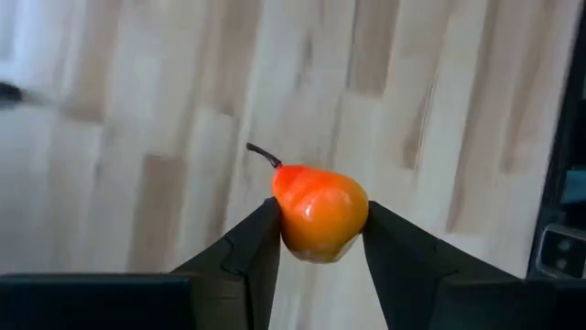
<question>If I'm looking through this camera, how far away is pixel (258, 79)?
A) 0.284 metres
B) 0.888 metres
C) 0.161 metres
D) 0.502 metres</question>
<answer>A) 0.284 metres</answer>
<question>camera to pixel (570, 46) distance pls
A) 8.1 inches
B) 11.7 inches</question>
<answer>B) 11.7 inches</answer>
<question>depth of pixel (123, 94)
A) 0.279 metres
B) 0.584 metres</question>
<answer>A) 0.279 metres</answer>
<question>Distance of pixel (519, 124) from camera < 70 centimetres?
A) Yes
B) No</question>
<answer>A) Yes</answer>
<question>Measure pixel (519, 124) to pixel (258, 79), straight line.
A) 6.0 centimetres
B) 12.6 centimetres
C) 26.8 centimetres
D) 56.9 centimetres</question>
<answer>C) 26.8 centimetres</answer>
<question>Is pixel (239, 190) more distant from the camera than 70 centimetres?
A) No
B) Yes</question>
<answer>A) No</answer>
